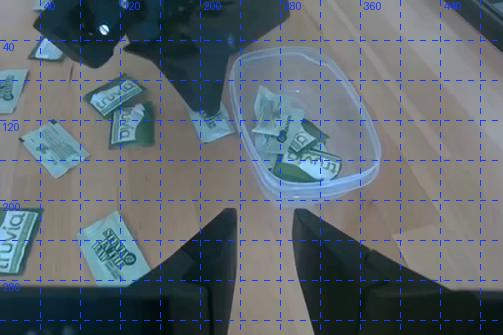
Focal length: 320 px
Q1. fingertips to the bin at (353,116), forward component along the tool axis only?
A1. 17.4 centimetres

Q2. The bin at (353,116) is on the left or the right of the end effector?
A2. Right

